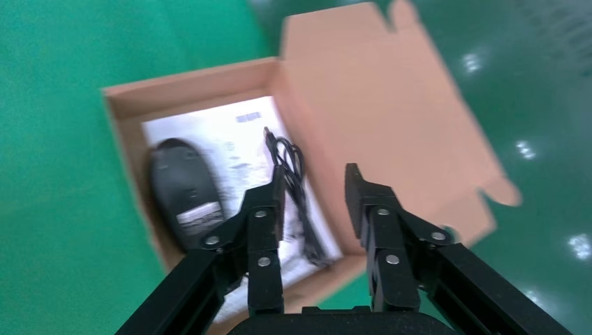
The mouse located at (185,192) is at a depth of 28.4 centimeters.
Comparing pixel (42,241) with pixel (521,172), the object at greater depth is pixel (521,172).
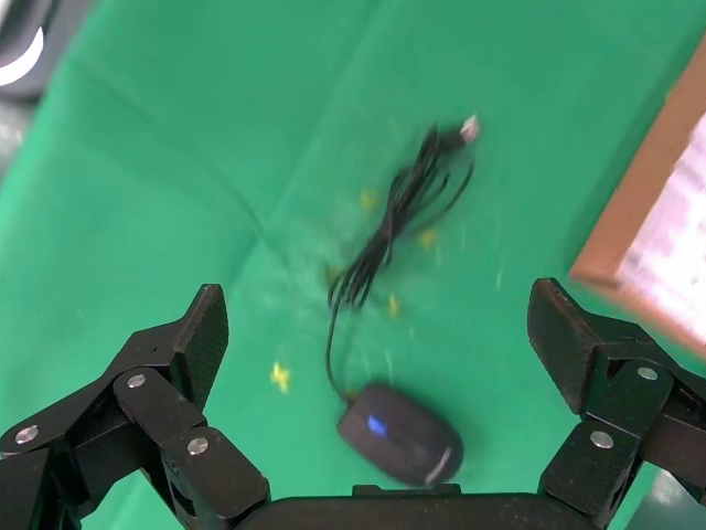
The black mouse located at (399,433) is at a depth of 35.8 centimeters.
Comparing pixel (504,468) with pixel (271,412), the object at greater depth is pixel (504,468).
